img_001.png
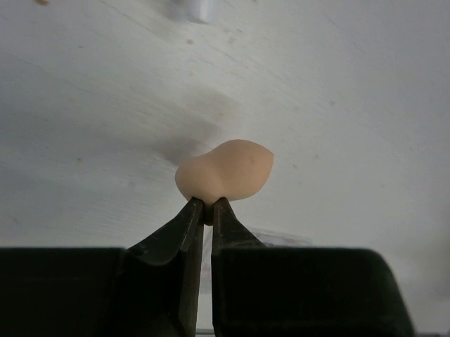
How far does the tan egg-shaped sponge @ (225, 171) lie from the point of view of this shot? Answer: 0.143m.
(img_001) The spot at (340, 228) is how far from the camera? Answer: 0.282m.
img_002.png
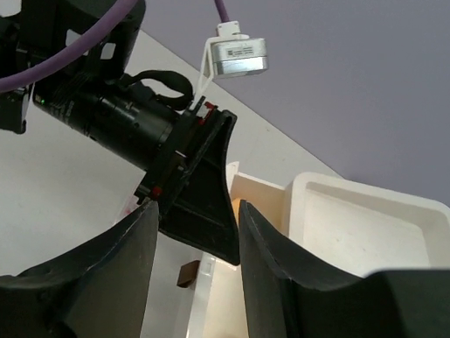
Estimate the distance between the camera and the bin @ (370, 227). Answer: 0.393m.
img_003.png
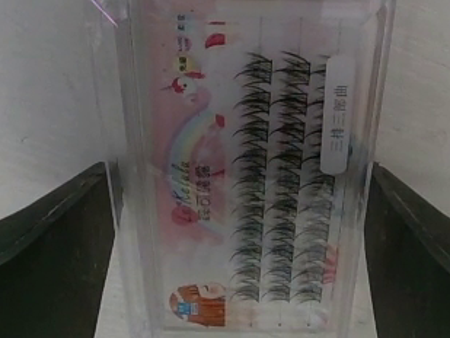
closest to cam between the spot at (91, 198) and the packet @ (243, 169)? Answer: The spot at (91, 198).
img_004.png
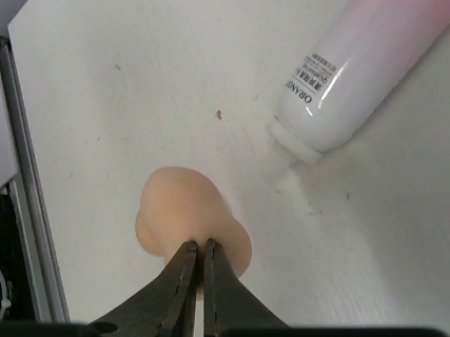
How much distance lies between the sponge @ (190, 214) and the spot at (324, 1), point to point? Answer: 0.168m.
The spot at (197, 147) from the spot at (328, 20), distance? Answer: 0.117m.
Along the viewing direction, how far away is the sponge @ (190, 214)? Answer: 0.158m.
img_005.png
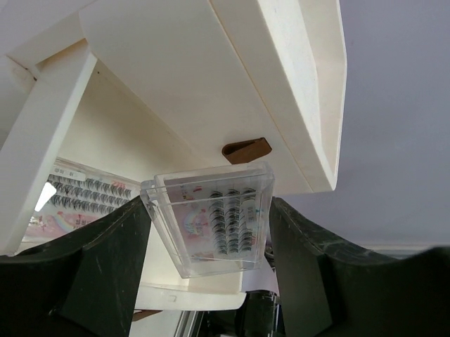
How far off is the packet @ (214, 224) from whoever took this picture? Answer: 0.150m.
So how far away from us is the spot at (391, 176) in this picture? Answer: 0.534m.
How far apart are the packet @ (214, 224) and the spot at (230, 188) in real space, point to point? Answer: 0.029m.
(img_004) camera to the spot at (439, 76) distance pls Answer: 0.212m.
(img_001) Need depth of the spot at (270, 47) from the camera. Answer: 0.171m.
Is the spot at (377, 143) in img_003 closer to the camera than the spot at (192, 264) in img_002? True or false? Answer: True.
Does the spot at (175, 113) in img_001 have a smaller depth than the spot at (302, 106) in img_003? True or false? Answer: False.
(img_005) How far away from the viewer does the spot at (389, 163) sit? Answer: 0.515m.
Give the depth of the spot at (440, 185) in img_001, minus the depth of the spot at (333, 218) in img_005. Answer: -0.358m.
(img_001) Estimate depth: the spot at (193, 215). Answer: 0.110m.
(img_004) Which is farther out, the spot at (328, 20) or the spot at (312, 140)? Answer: The spot at (328, 20).
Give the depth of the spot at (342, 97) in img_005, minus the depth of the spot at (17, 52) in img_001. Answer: 0.221m.
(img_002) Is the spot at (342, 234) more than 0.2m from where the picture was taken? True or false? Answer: True.
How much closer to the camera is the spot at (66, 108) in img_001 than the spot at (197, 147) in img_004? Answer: 0.148m.
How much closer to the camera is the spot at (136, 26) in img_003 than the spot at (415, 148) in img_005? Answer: 0.350m.
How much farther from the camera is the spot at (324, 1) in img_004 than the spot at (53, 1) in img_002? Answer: 0.066m.
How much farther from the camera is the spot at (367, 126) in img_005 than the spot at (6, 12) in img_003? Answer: 0.349m.
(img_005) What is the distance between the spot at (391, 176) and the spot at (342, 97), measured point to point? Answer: 0.278m.
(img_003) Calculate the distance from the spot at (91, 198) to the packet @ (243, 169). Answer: 0.041m.
